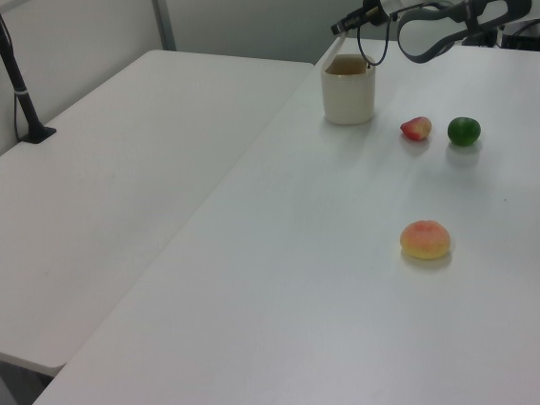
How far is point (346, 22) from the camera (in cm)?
127.2
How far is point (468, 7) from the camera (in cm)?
102.5
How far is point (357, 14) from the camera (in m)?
1.266
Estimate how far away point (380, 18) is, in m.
1.244
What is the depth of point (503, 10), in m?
0.995
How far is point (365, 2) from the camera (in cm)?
124.9
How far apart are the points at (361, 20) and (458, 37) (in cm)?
27.9
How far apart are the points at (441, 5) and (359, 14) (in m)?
0.201
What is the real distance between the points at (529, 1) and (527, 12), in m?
0.019
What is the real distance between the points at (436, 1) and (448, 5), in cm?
2.9
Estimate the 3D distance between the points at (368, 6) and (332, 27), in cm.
14.3
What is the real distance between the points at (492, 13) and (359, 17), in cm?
34.3
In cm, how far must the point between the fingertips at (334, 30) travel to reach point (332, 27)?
1.2
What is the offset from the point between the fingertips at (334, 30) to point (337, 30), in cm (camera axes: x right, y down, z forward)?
0.6, 0.9, -2.2
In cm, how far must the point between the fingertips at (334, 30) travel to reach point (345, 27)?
10.5
